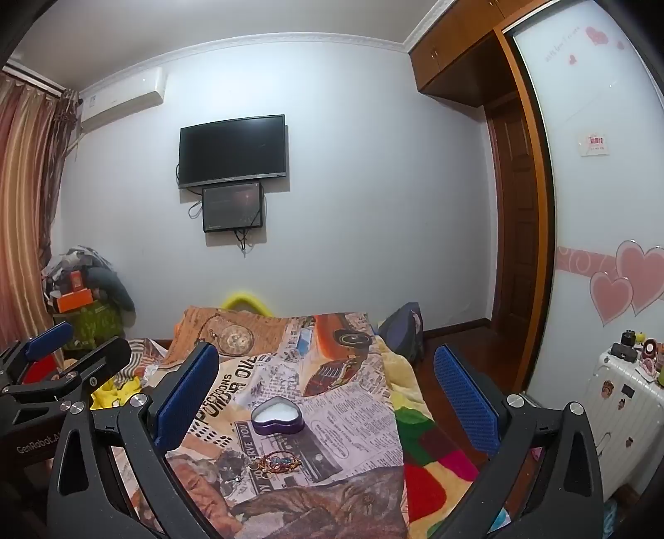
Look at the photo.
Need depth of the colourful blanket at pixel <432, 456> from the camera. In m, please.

0.32 m

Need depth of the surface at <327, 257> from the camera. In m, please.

1.72 m

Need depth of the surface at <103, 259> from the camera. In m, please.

1.36 m

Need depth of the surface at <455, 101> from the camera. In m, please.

1.62 m

